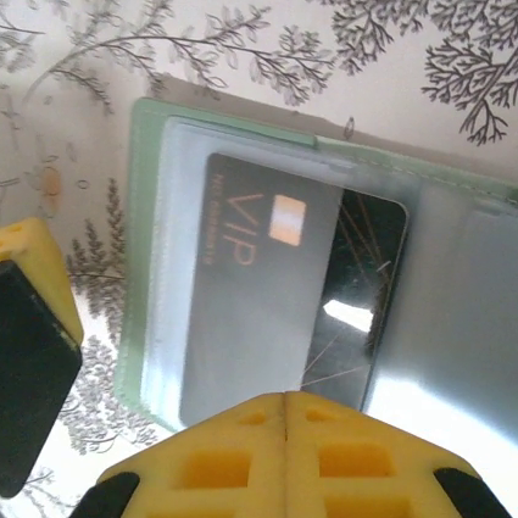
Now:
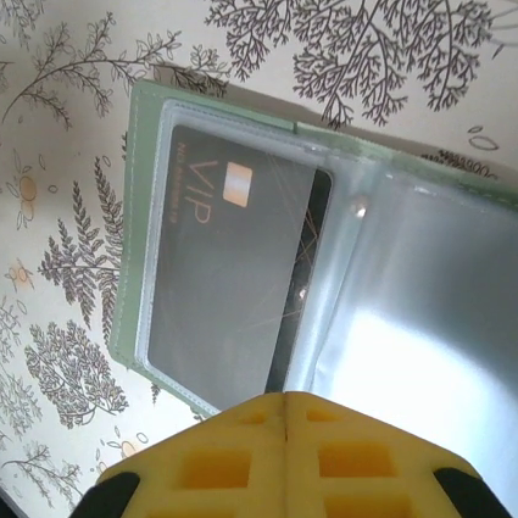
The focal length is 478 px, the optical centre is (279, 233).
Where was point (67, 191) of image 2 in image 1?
[101, 189]
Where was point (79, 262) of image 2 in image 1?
[110, 272]
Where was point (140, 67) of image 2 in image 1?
[210, 48]
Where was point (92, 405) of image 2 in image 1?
[112, 433]
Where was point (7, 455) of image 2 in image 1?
hidden
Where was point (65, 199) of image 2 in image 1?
[97, 197]
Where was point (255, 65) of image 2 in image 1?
[370, 56]
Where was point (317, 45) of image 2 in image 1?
[464, 37]
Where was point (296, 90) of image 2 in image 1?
[426, 92]
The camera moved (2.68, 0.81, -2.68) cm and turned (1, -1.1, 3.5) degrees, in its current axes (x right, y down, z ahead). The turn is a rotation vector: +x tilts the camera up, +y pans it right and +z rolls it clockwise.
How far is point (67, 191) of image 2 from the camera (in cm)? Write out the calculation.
Same point in image 1: (101, 189)
Lens distortion: small
With the camera's turn undone = (101, 189) rotated by (-1, 1.1, -3.5) degrees = (110, 208)
Shift in x = 110 − 67 = 43 px
Pixels from centre = 110 − 279 = -169 px
Depth = (focal length × move right − pixels from centre × move ahead) ÷ shift = (478 × 2.68 − (-169) × (-2.68)) ÷ 43 = (1281.04 − 452.92) ÷ 43 = 828.12 ÷ 43 = 19.3 cm
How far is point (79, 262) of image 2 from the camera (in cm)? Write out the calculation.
Same point in image 1: (110, 272)
Lens distortion: small
With the camera's turn undone = (110, 272) rotated by (-1, 1.1, -3.5) degrees = (123, 290)
Shift in x = 123 − 79 = 44 px
Pixels from centre = 123 − 279 = -156 px
Depth = (focal length × move right − pixels from centre × move ahead) ÷ shift = (478 × 2.68 − (-156) × (-2.68)) ÷ 44 = (1281.04 − 418.08) ÷ 44 = 862.96 ÷ 44 = 19.6 cm
